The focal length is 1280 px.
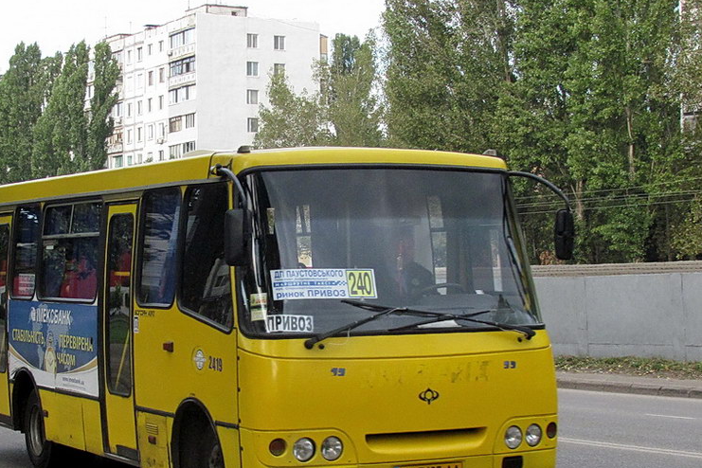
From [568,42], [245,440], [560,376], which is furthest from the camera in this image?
[568,42]

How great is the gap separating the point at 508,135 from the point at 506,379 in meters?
44.1

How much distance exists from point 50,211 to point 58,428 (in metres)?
2.03

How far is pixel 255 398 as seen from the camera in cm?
805

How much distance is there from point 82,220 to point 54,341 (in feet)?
3.96

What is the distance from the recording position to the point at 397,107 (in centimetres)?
5481

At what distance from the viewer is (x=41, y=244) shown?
1214 cm

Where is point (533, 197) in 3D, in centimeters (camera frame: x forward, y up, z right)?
(5325, 151, 756)

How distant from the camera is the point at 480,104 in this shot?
178 ft

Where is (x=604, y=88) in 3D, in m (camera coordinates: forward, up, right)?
(49.34, 5.55, 9.69)

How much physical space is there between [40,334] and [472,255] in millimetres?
4894

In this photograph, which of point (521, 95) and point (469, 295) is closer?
point (469, 295)

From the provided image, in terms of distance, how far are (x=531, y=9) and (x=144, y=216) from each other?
143 feet

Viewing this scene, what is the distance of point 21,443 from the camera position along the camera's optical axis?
582 inches

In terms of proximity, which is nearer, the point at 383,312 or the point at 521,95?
the point at 383,312

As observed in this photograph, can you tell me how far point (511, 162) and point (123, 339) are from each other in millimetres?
43305

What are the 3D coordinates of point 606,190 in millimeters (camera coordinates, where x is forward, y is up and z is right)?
(50243, 1675, 9955)

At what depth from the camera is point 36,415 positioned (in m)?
12.3

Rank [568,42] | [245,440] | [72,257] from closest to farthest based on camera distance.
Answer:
[245,440], [72,257], [568,42]

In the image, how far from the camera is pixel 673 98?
49804 millimetres

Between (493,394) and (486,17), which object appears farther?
(486,17)

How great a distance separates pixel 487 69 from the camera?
54068 millimetres

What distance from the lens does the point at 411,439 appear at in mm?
8308
